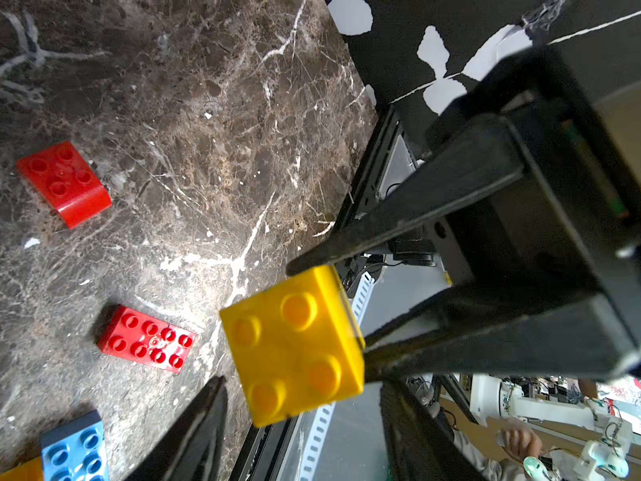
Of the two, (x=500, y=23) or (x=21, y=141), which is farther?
(x=500, y=23)

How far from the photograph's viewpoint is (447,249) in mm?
133

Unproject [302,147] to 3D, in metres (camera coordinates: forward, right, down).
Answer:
(0.380, -0.028, -0.124)

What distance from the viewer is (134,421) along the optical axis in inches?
8.33

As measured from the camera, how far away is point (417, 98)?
1.953 feet

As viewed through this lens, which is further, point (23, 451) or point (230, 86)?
point (230, 86)

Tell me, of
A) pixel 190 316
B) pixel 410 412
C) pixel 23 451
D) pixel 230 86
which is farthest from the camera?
pixel 230 86

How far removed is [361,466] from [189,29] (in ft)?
2.02

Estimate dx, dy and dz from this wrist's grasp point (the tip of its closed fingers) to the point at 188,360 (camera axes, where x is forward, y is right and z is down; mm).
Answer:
(151, -117, 57)

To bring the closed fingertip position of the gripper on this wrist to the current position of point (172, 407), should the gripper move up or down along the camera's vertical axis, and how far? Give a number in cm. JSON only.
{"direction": "down", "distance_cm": 9.2}

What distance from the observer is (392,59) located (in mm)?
549

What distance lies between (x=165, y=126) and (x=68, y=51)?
7.8 cm

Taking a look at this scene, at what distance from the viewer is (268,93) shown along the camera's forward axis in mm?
335

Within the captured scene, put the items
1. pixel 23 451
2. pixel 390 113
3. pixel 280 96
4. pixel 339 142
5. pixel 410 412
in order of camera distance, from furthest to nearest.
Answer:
pixel 390 113
pixel 339 142
pixel 280 96
pixel 23 451
pixel 410 412

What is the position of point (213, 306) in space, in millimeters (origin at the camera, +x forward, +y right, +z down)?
(269, -110, 62)

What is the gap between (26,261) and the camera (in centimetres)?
16.5

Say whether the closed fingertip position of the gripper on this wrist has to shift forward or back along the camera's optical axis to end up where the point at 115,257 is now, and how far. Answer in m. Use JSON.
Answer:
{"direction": "forward", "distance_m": 0.108}

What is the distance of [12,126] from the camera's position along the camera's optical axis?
162 mm

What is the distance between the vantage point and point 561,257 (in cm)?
8.4

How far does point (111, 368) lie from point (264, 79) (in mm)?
326

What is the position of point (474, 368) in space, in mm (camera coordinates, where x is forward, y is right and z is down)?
(81, 43, 34)

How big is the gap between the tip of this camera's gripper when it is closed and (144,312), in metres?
0.19

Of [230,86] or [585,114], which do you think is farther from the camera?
[230,86]

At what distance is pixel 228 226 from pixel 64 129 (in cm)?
14.9

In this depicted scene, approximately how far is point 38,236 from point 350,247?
219 millimetres

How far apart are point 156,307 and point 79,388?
0.229ft

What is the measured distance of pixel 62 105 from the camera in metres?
0.18
